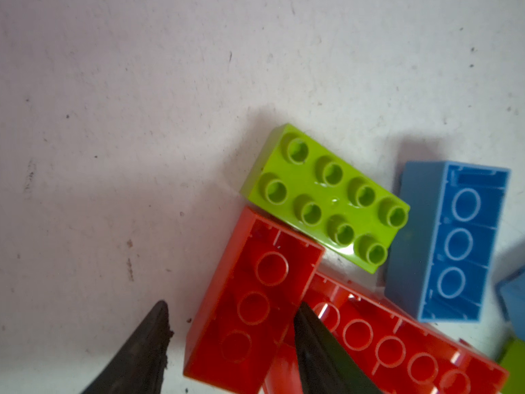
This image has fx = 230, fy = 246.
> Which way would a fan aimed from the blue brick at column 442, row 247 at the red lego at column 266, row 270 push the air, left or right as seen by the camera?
left
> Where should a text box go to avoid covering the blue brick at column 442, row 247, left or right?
left
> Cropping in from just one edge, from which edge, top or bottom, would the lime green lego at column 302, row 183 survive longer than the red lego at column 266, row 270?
bottom
